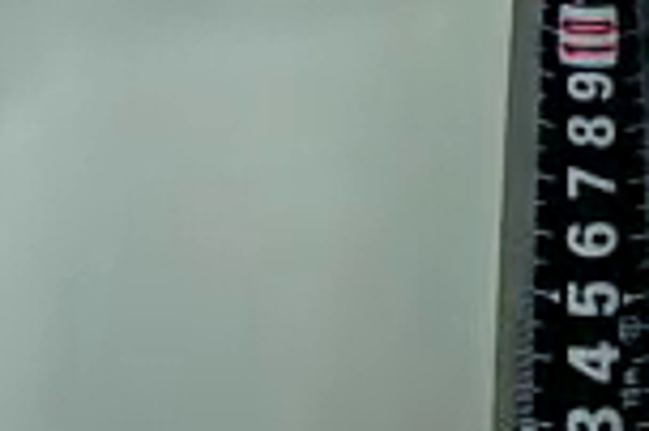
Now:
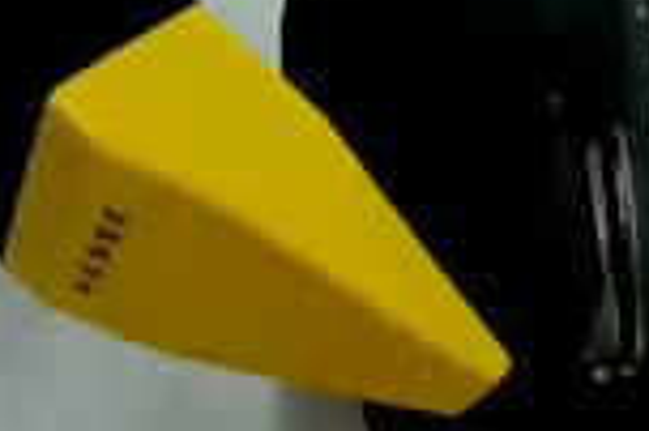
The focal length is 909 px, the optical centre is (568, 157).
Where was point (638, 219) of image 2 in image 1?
out of view
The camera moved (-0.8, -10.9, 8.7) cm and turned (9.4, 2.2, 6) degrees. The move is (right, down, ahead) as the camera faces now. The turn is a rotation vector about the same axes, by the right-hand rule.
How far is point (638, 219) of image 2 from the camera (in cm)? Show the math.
Match in image 1: out of view, so can't triangulate
Estimated depth ≈ 10.0 cm
